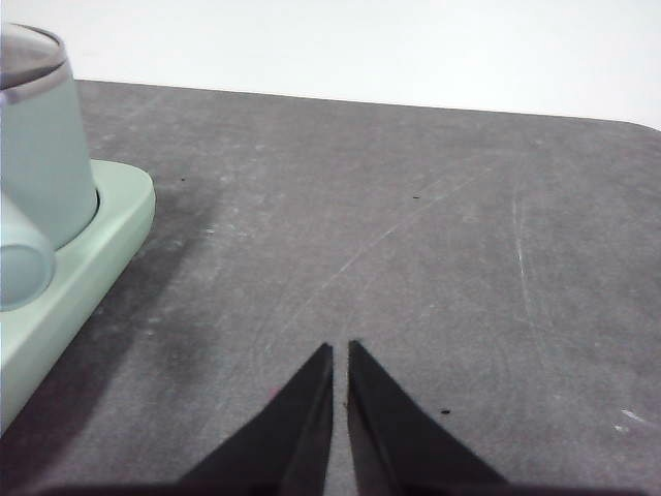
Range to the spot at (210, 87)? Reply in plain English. Estimated at 69.5 cm.
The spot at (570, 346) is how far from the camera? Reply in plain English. It's roughly 29.7 cm from the lens.
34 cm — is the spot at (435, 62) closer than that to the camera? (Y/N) N
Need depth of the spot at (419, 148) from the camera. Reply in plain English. The camera is 55.4 cm from the spot at (419, 148).
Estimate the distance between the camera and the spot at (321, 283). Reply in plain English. I'd say 33.4 cm.
